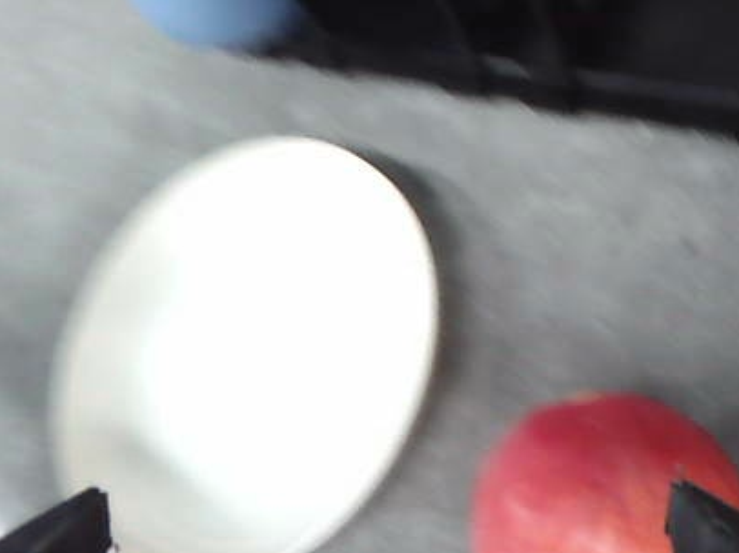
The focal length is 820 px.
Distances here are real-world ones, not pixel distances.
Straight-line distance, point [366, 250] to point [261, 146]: 3.1 in.
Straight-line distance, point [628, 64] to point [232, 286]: 8.0 in.
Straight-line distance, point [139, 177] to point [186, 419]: 6.3 in.
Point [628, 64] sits 12.9 in from the camera.
